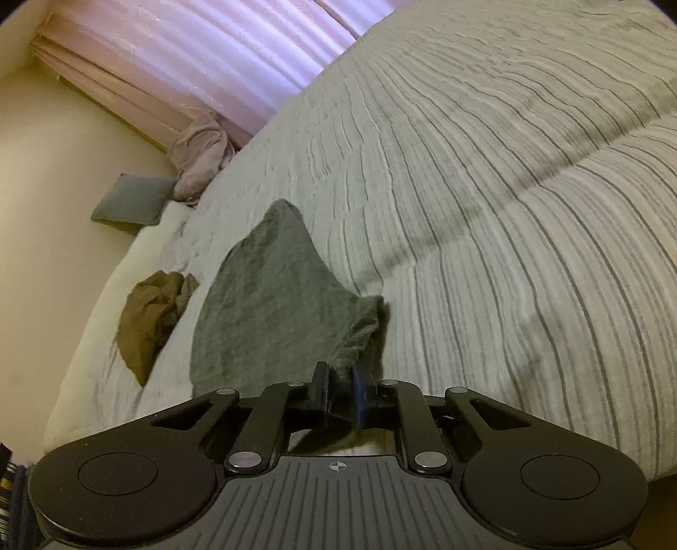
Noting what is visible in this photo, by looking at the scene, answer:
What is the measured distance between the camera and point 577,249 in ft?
0.37

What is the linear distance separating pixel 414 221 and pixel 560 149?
0.411 feet

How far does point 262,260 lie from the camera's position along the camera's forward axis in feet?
1.22

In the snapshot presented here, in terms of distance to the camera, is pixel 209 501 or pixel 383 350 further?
pixel 383 350

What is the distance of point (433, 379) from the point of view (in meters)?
0.15

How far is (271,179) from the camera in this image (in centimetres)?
69.0

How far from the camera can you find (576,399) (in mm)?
94

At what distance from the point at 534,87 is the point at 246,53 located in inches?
74.40

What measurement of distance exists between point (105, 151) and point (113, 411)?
5.793ft

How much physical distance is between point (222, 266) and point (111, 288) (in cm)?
102.8

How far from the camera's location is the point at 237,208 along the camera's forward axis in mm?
779

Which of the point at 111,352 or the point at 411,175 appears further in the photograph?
the point at 111,352

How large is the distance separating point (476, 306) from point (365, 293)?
0.10 meters

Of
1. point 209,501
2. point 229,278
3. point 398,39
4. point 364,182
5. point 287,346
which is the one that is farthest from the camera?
point 398,39

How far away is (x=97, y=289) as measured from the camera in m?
1.17

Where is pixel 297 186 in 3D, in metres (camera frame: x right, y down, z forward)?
(-0.072, -0.189, 0.546)

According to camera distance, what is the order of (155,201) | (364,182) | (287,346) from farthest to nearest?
(155,201) → (364,182) → (287,346)

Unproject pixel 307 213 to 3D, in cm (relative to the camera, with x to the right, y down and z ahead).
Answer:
(-4.0, -10.7, 42.2)

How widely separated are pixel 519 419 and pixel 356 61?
1.02 metres

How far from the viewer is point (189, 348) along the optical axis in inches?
18.27

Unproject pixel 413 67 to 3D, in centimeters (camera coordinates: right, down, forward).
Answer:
(13.5, -39.6, 44.3)

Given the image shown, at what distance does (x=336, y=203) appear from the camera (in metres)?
0.35

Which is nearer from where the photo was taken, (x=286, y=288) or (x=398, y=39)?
(x=286, y=288)
